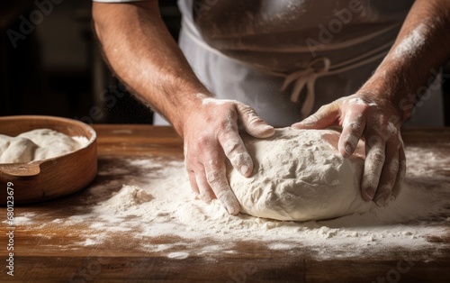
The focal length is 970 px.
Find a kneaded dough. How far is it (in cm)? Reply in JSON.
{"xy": [300, 177], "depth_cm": 167.9}
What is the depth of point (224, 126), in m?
1.713
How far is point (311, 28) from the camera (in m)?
2.127
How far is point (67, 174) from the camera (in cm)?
180.5
